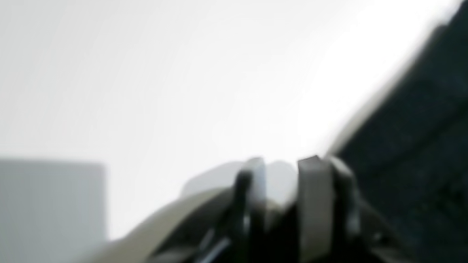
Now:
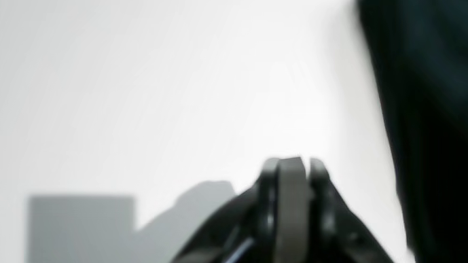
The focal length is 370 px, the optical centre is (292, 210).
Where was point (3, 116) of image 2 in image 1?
out of view
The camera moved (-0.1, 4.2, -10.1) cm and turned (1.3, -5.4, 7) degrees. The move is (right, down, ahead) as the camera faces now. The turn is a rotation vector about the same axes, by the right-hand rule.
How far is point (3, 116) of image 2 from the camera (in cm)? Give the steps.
In image 1: out of view, so can't triangulate
Estimated depth: about 18.5 cm
